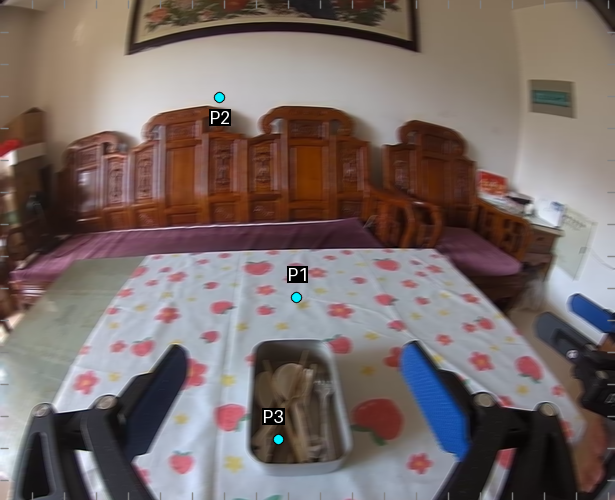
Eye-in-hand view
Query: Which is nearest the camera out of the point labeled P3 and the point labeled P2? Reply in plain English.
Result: Closer: the point labeled P3
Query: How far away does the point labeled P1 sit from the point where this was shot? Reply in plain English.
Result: The camera is 61.1 cm from the point labeled P1.
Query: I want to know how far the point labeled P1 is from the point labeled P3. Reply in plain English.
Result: I'd say 35.1 cm.
